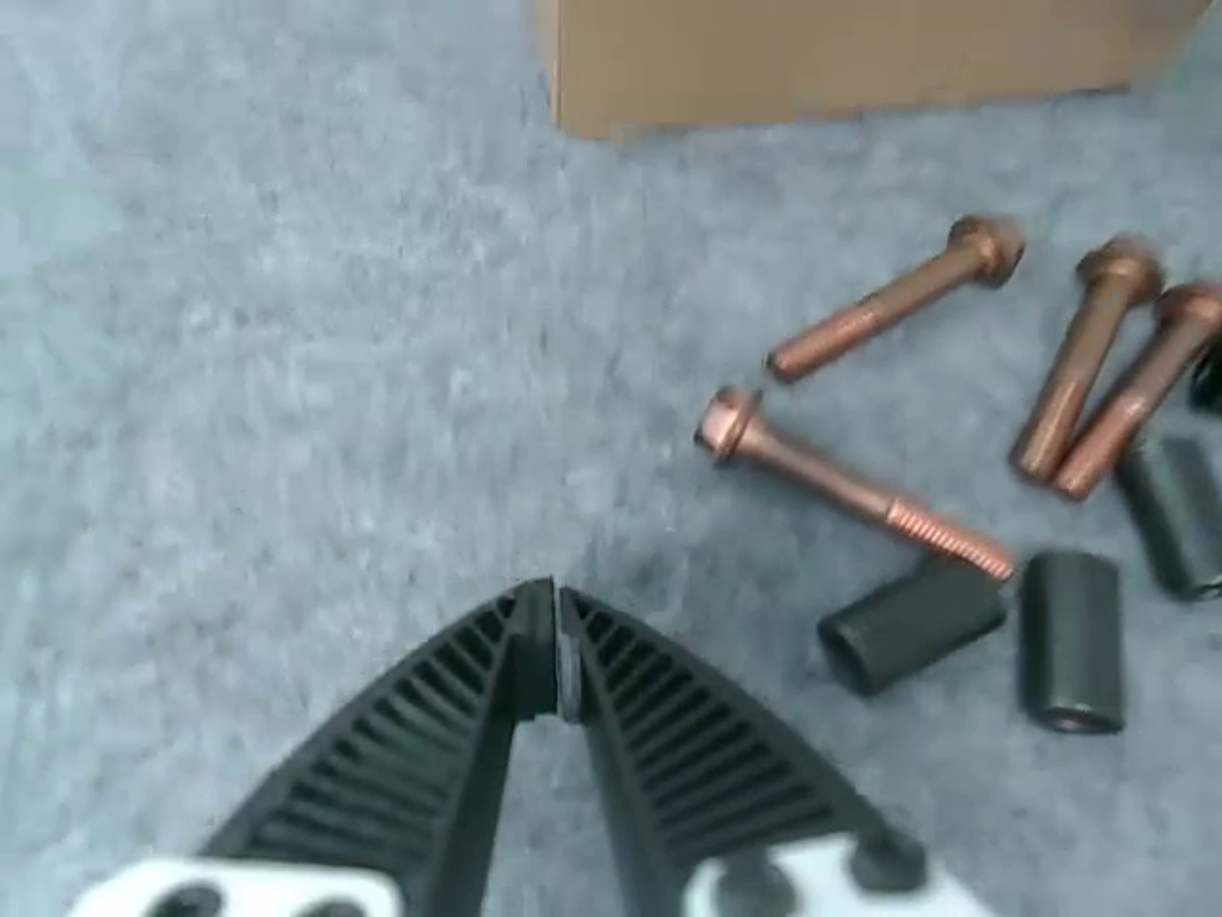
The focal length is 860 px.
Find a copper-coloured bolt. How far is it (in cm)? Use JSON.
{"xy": [986, 247], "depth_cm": 22.1}
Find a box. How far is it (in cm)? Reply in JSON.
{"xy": [634, 65], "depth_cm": 22.8}
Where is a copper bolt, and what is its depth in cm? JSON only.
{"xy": [1121, 276], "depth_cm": 22.0}
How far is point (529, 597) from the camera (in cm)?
12.5
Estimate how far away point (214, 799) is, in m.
0.163
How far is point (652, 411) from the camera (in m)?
0.208
